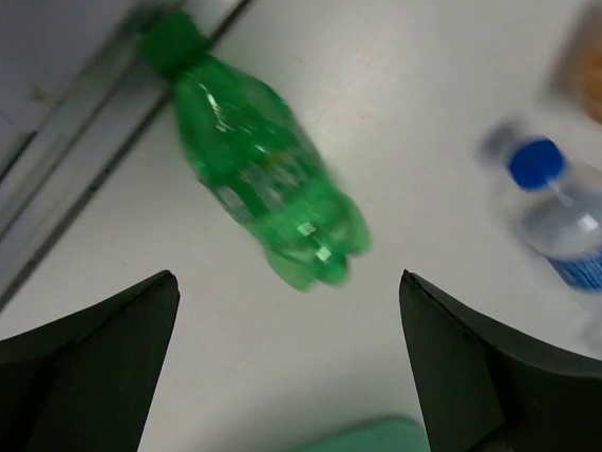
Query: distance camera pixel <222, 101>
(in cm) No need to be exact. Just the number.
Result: 20
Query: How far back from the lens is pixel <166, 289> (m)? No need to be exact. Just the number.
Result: 0.14
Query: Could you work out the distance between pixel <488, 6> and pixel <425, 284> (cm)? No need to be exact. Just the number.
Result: 20
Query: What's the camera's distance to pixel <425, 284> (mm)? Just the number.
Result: 126
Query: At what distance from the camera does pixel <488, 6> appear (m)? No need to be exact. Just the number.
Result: 0.24
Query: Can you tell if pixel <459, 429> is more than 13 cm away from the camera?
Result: no
